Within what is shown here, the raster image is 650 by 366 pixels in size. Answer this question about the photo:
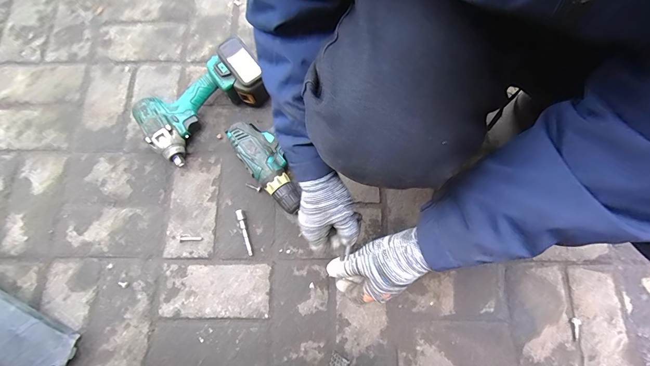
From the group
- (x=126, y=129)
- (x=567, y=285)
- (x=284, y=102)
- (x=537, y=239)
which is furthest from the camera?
(x=126, y=129)

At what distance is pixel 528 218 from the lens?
0.251 m

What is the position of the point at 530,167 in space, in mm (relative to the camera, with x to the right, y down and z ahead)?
(171, -13, 254)

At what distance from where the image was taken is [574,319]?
0.511m

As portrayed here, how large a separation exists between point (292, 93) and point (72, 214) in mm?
513

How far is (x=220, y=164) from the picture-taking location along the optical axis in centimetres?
58.8

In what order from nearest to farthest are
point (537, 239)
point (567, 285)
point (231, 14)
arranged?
point (537, 239) < point (567, 285) < point (231, 14)

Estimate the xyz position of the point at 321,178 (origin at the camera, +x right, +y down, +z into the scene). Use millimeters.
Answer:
(-4, -6, 391)

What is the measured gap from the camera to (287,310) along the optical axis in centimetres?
51.8

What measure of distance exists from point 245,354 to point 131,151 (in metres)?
0.440

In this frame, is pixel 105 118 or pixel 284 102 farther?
pixel 105 118

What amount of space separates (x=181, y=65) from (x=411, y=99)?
0.595 m

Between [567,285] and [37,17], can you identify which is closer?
[567,285]

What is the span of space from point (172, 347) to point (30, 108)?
55.9 cm

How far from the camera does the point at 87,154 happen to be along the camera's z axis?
0.595 m

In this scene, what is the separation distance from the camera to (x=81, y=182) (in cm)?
57.9

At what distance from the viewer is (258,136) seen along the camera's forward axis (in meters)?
0.556

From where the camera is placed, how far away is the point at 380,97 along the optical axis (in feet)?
0.708

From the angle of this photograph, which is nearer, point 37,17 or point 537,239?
point 537,239

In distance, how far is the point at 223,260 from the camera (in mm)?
542

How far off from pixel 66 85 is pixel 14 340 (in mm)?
478

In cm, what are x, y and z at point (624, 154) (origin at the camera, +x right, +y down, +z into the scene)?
(21.8, -2.1, 22.3)

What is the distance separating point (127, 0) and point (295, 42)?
62.0 cm
